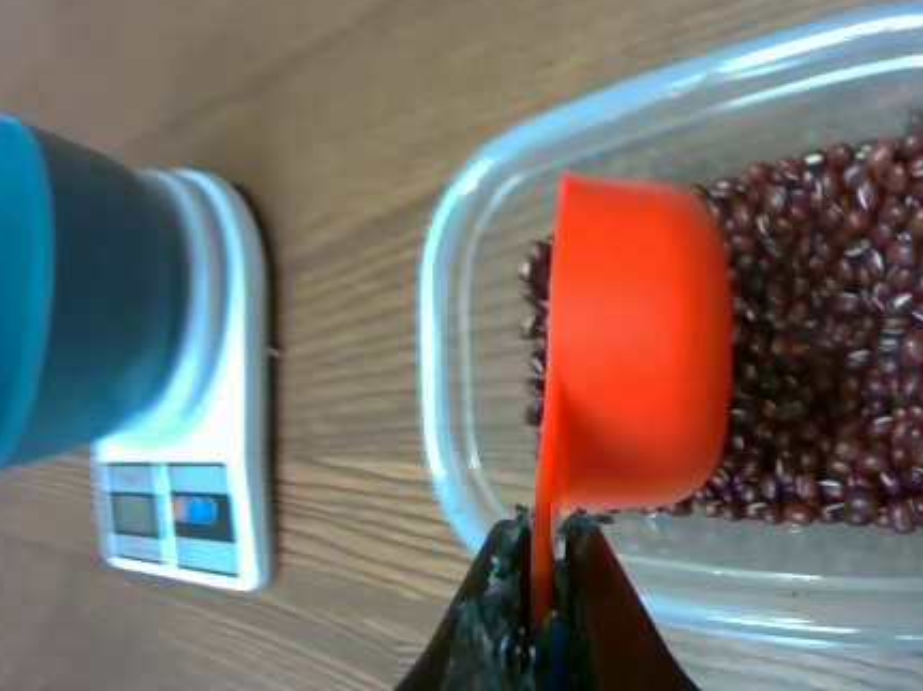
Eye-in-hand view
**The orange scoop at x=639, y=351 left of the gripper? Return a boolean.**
False

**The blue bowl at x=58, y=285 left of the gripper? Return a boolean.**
True

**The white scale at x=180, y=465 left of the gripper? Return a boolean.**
True

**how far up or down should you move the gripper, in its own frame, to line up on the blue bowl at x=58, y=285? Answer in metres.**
For the arm to point straight at the blue bowl at x=58, y=285, its up/down shift in the tool frame is 0.036 metres down.

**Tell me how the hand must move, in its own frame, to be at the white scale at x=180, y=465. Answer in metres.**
You'd move 0.201 metres left, 0.155 metres down and 0.218 metres forward.

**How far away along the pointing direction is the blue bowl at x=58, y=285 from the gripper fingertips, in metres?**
It's 0.178 metres.

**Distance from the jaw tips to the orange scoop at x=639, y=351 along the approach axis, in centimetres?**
The orange scoop at x=639, y=351: 2.3 centimetres.

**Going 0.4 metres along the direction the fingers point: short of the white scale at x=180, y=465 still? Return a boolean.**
False

